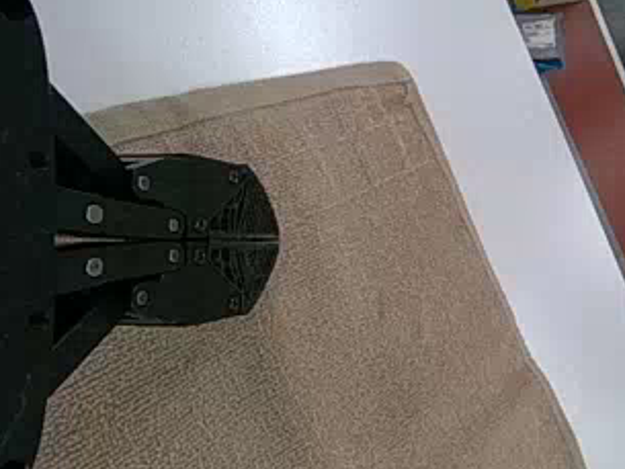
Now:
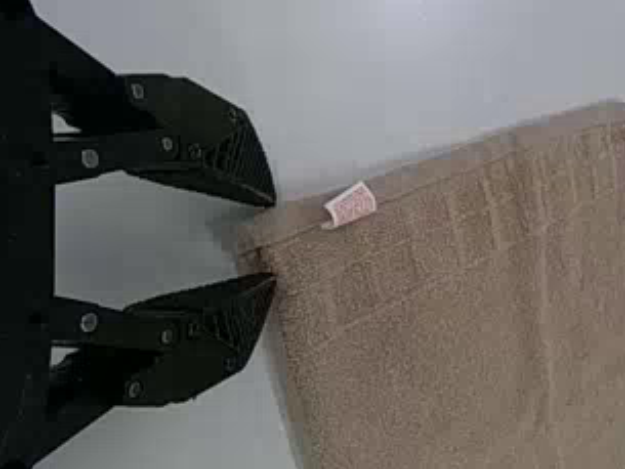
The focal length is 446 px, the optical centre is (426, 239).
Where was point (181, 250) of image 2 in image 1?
out of view
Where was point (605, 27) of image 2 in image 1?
out of view
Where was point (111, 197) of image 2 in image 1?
out of view
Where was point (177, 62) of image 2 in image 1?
out of view
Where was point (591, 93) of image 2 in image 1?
[351, 54]
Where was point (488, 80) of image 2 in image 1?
[141, 34]
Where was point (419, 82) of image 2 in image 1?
out of view
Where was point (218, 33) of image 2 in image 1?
out of view
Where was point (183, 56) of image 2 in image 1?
out of view
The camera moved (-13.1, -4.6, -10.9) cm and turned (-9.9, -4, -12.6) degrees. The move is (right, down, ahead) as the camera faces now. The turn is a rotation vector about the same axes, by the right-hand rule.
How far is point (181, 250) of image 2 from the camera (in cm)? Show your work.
Same point in image 1: out of view, so can't triangulate
Depth by eye ≈ 20.3 cm
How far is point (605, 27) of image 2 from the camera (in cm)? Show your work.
Same point in image 1: out of view, so can't triangulate
Depth by eye ≈ 36.5 cm
